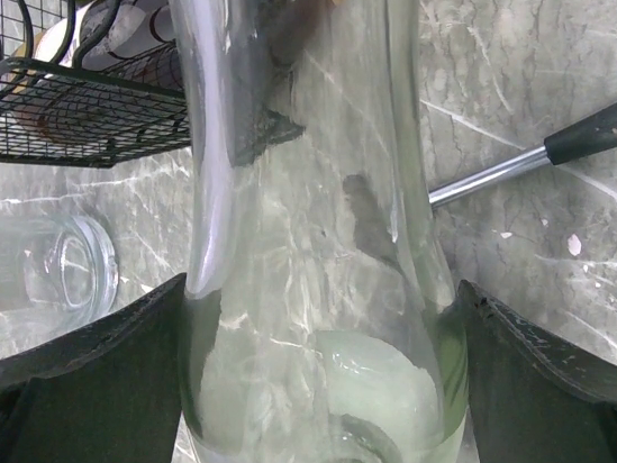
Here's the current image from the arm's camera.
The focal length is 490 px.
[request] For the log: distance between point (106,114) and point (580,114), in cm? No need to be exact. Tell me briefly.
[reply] The direct distance between point (106,114) and point (580,114) works out to 26 centimeters.
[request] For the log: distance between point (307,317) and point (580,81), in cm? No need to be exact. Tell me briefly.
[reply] The direct distance between point (307,317) and point (580,81) works out to 16 centimeters.
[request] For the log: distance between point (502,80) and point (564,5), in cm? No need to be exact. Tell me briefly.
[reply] The direct distance between point (502,80) and point (564,5) works out to 4 centimeters.
